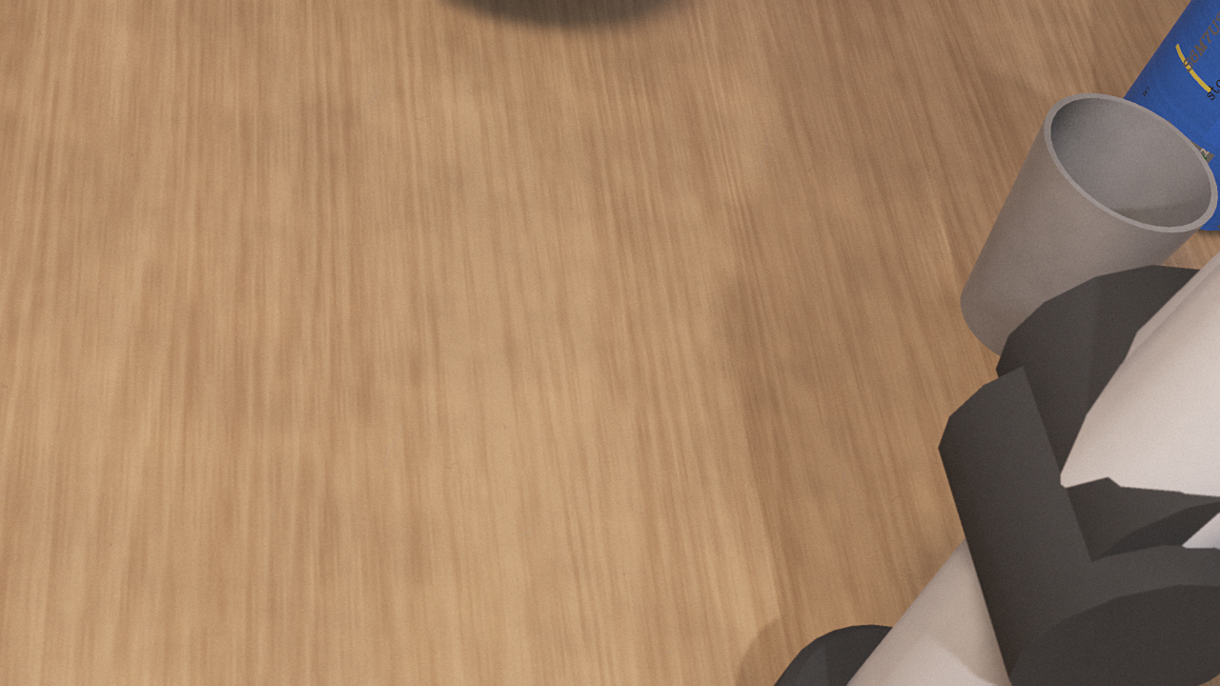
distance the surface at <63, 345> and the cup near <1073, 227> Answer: 39.8 cm
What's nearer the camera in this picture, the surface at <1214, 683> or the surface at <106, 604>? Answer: the surface at <106, 604>
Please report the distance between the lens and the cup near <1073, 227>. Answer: 74.8 cm
